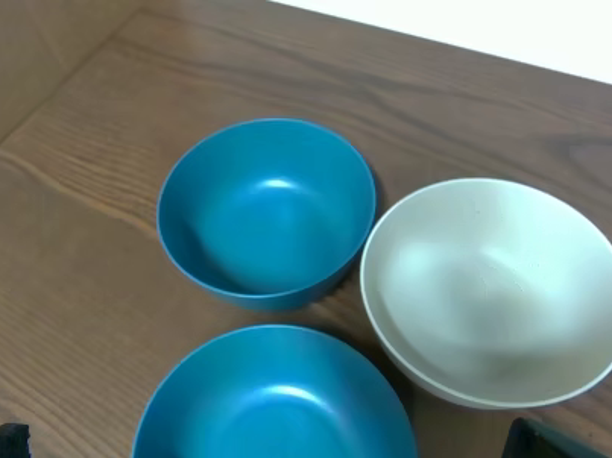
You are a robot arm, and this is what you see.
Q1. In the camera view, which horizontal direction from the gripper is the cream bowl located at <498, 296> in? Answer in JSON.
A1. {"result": "right"}

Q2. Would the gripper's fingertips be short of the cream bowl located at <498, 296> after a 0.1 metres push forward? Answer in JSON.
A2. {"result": true}

